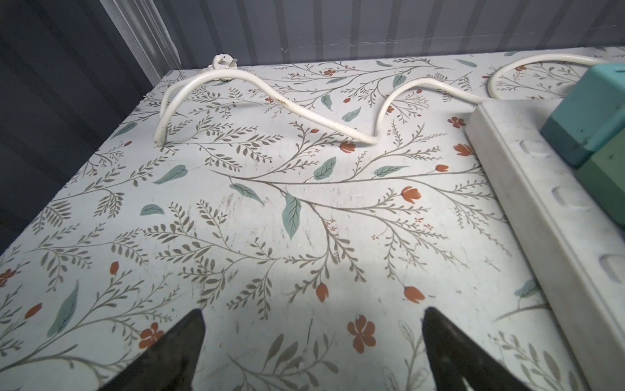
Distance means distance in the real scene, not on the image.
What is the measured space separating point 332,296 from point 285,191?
9.0 centimetres

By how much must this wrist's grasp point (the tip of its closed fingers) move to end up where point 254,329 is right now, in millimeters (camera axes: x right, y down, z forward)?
(-35, 25, 36)

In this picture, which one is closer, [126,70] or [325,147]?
[325,147]

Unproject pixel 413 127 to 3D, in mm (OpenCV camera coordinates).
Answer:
(105, -66, 227)

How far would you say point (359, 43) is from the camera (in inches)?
13.84

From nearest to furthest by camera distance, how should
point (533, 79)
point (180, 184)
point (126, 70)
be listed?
point (180, 184), point (533, 79), point (126, 70)

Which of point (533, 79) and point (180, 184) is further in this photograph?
point (533, 79)

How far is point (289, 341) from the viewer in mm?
127

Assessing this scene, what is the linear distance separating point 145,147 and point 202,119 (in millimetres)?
68

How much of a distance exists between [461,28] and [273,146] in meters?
0.336

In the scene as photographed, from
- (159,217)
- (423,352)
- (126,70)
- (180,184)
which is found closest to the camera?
(423,352)

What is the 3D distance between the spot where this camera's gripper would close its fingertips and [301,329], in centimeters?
4.2

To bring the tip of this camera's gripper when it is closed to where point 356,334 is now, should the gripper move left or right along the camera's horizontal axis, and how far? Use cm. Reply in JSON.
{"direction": "right", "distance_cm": 2.5}

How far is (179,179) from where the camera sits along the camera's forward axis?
210 mm

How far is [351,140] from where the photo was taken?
0.223m

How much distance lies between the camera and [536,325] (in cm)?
12.2

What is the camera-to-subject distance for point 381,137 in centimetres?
22.2

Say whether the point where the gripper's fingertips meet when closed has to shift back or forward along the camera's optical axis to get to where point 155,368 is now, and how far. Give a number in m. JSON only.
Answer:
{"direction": "back", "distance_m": 0.028}

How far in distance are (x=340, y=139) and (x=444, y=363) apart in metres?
0.183

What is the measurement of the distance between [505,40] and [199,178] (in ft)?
1.534

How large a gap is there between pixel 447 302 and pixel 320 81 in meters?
0.270

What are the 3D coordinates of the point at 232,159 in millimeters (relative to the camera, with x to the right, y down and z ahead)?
(-80, -33, 220)

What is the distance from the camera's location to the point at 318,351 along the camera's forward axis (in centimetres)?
12.3

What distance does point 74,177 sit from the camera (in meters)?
0.224

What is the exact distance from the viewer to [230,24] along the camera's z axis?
340 millimetres

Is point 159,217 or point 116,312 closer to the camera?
point 116,312

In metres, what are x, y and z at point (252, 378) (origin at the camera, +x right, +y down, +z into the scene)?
(-0.032, 0.093, 0.118)
